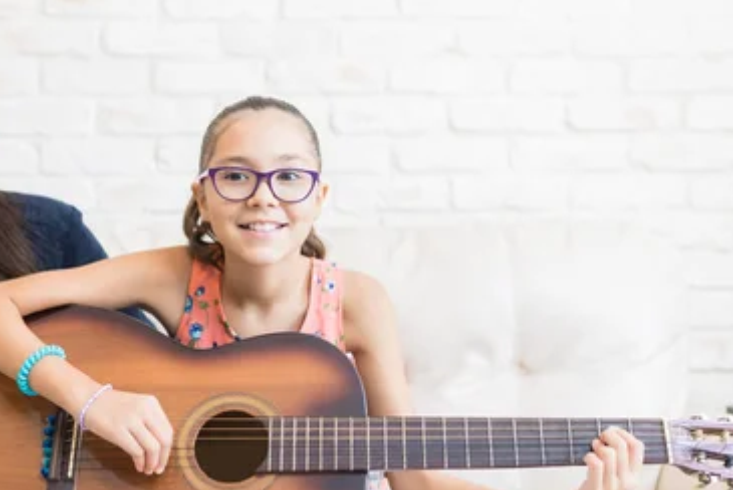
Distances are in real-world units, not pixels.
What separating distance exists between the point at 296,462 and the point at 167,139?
1.10m

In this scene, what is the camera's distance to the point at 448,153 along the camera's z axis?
2.50 metres

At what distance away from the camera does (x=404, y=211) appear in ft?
8.19

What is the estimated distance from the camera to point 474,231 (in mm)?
2136

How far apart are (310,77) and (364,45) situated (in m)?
0.13

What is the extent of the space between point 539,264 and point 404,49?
62 cm

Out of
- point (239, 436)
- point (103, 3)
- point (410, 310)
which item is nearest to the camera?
point (239, 436)

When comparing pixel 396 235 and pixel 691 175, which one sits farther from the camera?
pixel 691 175

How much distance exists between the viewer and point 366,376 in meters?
1.80

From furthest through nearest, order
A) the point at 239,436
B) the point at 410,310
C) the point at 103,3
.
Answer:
the point at 103,3 > the point at 410,310 > the point at 239,436

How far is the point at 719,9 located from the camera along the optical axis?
2523 millimetres

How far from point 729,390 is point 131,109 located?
53.1 inches

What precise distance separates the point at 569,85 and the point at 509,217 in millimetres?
294

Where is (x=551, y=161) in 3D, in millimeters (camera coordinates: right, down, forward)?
(375, -169, 2513)

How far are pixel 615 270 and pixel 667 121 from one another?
542 millimetres

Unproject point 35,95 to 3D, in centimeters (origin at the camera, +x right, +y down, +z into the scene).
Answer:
(-67, -30, 244)

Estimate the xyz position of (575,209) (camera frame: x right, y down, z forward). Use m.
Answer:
(0.42, -0.07, 2.52)

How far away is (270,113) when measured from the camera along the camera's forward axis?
1752mm

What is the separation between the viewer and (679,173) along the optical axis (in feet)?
8.29

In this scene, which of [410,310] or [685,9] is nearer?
[410,310]

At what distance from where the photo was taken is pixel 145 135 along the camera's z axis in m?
2.46

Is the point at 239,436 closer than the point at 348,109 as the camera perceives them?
Yes

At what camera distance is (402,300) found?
6.74ft
